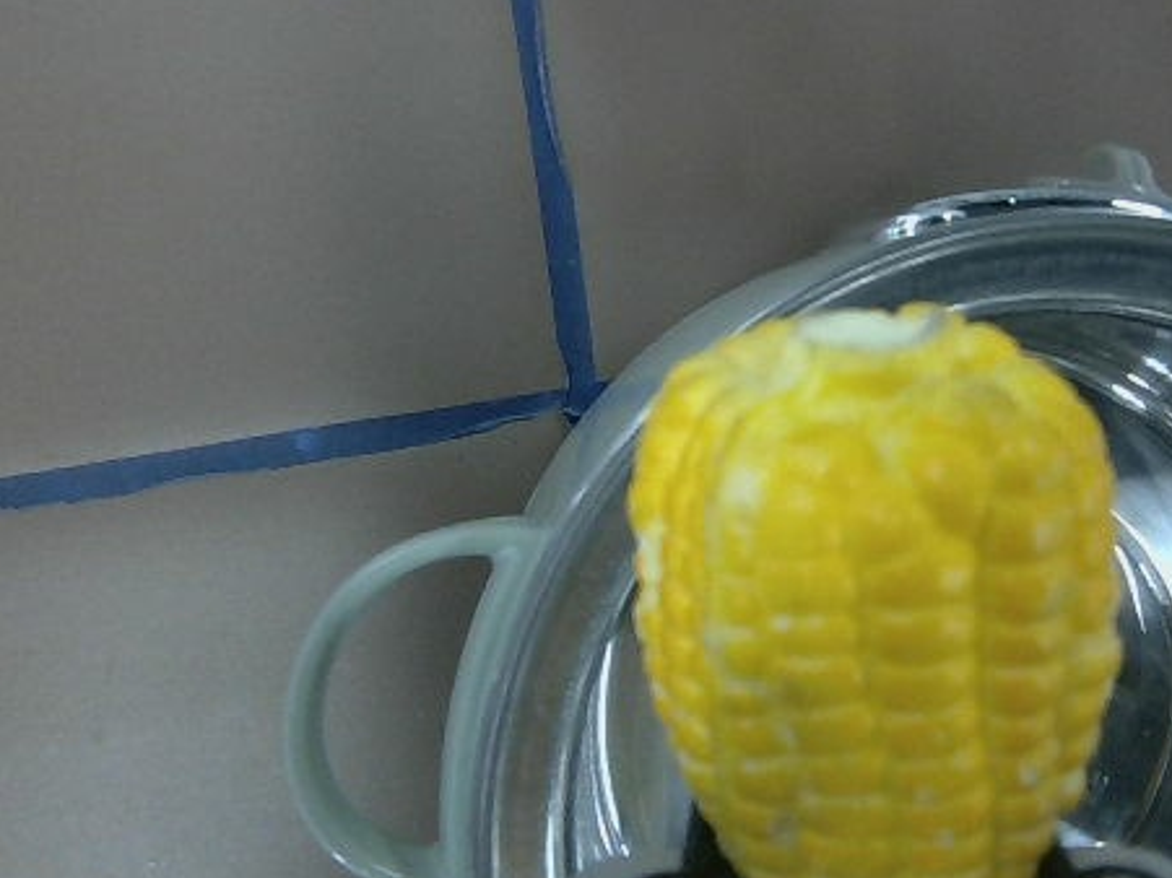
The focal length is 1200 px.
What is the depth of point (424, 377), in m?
0.350
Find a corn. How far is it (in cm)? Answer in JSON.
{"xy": [869, 492], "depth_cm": 12.3}
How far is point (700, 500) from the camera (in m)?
0.129
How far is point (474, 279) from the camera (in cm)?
35.3
